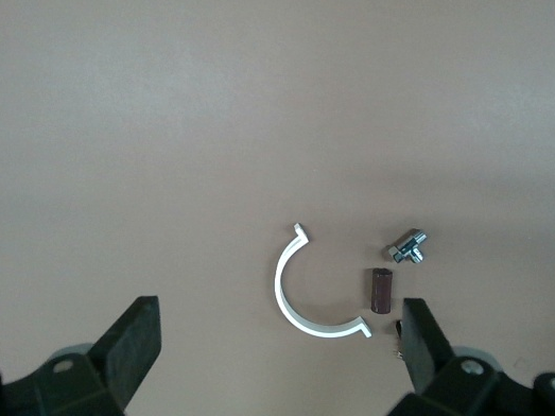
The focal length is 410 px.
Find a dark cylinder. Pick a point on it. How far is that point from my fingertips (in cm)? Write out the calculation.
Where the fingertips would meet: pixel (281, 321), depth ~ 16.4 cm
Dark cylinder: pixel (382, 277), depth ~ 60.4 cm
Ahead = object depth - fingertip depth = 60.4 - 16.4 = 44.0 cm
Right of the fingertips ~ 12.2 cm
Down from the fingertips ~ 10.2 cm
Straight-line distance = sqrt(ahead**2 + right**2 + down**2) = sqrt(44.0**2 + 12.2**2 + 10.2**2) = 46.8 cm
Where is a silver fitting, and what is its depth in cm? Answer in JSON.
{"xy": [405, 248], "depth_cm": 60.4}
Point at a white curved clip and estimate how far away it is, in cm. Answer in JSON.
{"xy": [326, 331], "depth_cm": 61.7}
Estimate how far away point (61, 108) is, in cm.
59.4
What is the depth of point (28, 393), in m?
0.10
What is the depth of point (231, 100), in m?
0.60
